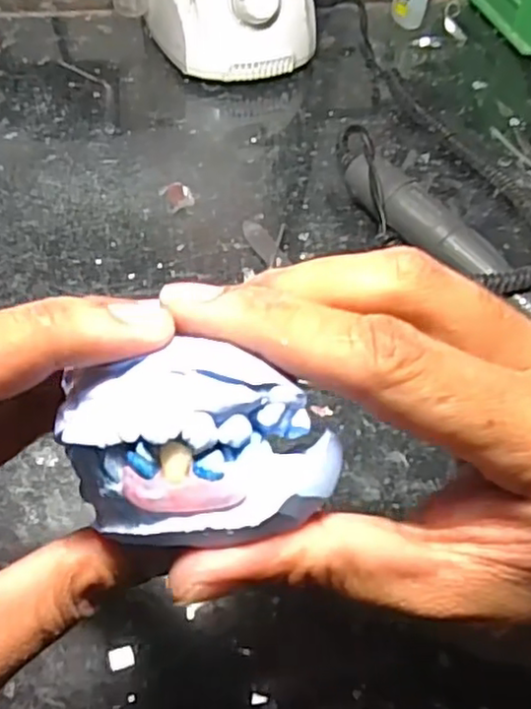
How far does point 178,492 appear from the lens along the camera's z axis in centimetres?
13.4

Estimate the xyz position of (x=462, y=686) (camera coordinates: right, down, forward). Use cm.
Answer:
(7.1, 12.0, 24.8)

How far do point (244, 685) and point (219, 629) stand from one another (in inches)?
0.81

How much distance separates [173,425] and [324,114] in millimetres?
380

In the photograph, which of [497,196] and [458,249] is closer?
[458,249]

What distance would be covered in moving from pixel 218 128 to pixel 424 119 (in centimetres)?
14.0

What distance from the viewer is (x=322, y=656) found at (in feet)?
0.812

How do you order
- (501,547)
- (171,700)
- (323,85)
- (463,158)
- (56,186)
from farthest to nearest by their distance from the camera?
1. (323,85)
2. (463,158)
3. (56,186)
4. (171,700)
5. (501,547)

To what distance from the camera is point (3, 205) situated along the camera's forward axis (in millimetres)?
378

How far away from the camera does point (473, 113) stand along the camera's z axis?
47.5cm

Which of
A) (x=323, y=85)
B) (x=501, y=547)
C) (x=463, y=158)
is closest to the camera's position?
(x=501, y=547)

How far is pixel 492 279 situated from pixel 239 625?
204 mm

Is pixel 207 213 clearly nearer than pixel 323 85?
Yes

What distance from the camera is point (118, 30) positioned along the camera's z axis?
50.7cm

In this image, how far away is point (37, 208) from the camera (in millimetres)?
380

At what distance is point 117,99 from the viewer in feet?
1.477

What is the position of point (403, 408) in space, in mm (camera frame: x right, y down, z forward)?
(28, 11, 139)

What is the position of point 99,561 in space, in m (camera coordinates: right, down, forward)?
(-0.037, 0.047, 0.149)

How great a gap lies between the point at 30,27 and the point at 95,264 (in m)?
0.270

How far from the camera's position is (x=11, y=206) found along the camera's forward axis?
1.242 ft

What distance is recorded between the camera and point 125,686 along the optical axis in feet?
0.765

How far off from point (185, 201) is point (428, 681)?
0.894 feet
